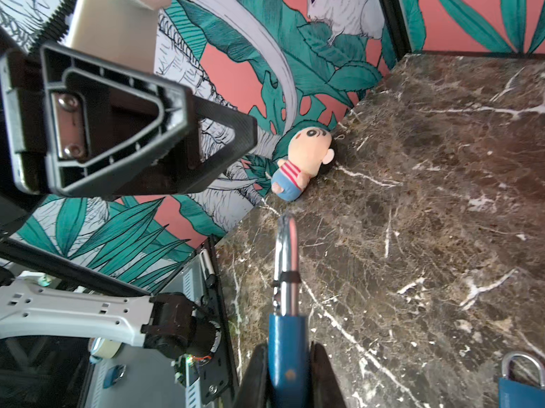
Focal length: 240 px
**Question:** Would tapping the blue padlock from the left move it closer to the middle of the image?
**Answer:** no

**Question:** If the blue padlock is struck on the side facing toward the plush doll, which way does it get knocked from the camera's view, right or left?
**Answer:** right

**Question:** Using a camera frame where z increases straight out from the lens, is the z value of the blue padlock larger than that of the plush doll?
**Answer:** no

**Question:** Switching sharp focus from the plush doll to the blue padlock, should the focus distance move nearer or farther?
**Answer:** nearer

